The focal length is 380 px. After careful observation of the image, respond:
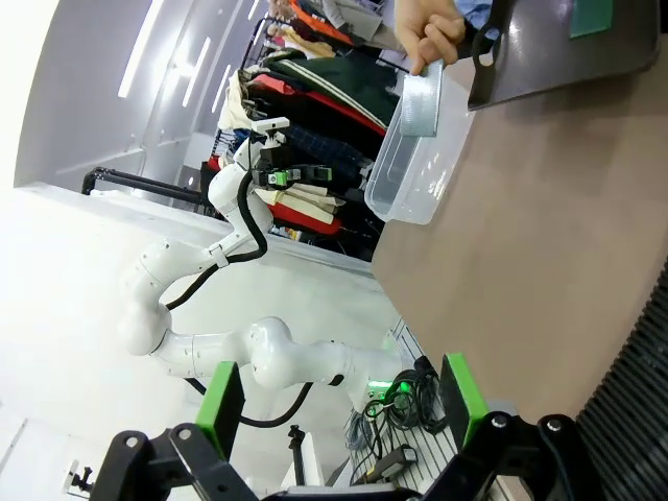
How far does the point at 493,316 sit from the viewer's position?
515 mm

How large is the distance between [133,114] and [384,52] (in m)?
2.663

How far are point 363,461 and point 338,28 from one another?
3.072 m

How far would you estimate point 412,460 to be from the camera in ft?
2.550

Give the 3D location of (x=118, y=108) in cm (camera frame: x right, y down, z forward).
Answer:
(-189.8, -132.4, 274.6)

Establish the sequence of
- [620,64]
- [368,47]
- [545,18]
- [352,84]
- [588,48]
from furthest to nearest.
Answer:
[368,47] → [352,84] → [545,18] → [588,48] → [620,64]

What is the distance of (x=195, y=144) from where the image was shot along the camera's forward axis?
6.287 meters

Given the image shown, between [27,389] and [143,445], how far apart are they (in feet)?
10.177

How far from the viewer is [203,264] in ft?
2.834

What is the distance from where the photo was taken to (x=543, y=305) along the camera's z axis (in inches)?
16.74

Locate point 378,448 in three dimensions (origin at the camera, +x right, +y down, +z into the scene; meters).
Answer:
(0.118, 0.512, 0.927)

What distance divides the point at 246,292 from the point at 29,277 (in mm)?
1393

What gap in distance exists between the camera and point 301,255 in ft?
7.082

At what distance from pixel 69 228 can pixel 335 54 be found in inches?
113.04

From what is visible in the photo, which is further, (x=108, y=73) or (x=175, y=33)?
(x=175, y=33)

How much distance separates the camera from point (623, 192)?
0.333 meters

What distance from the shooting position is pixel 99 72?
2.138 metres

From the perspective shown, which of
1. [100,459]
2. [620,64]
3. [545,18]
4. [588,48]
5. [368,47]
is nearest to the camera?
[620,64]

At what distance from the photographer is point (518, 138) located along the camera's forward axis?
0.549 metres

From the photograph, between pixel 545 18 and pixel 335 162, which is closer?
pixel 545 18

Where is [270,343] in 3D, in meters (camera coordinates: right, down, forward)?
(-0.153, 0.204, 0.881)

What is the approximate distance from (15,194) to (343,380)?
2064 millimetres

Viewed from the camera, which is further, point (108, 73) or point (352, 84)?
point (108, 73)
